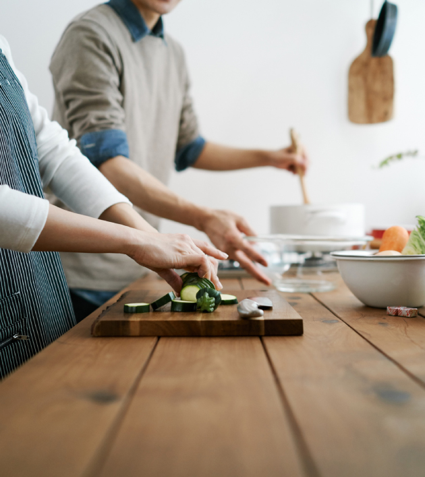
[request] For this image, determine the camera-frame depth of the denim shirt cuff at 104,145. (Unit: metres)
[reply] 1.480 metres
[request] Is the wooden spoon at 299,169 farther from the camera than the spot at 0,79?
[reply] yes
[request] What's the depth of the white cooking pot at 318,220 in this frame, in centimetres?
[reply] 159.3 centimetres
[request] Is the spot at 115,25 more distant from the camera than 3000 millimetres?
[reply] no
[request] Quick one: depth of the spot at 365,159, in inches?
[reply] 95.0 inches
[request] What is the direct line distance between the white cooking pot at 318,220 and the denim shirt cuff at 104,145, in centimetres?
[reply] 53.1 centimetres
